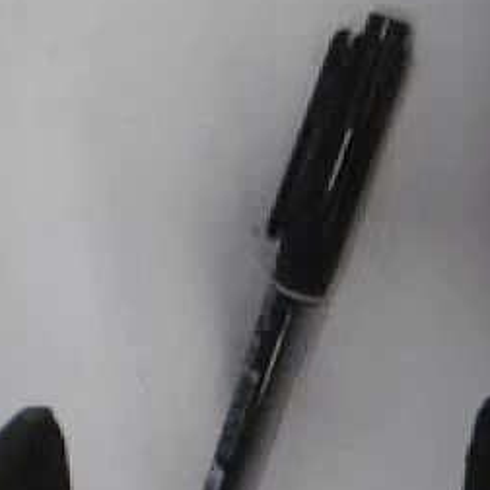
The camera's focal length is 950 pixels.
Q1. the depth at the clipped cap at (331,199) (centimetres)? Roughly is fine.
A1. ~16 cm.

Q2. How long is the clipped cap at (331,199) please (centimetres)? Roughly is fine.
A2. ~5 cm.

